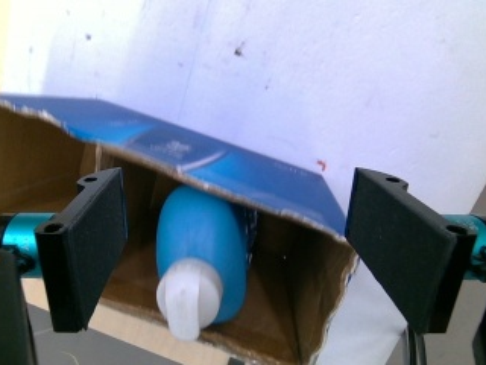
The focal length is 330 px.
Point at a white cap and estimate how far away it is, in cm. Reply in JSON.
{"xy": [186, 300], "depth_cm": 15.9}
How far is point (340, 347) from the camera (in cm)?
37.0
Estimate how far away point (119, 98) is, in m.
0.346
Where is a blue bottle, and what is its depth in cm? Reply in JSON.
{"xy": [205, 244], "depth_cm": 18.4}
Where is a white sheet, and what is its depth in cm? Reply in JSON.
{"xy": [312, 76], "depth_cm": 30.9}
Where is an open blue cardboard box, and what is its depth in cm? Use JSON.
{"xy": [137, 145], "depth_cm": 20.1}
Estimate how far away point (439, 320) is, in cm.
7.2
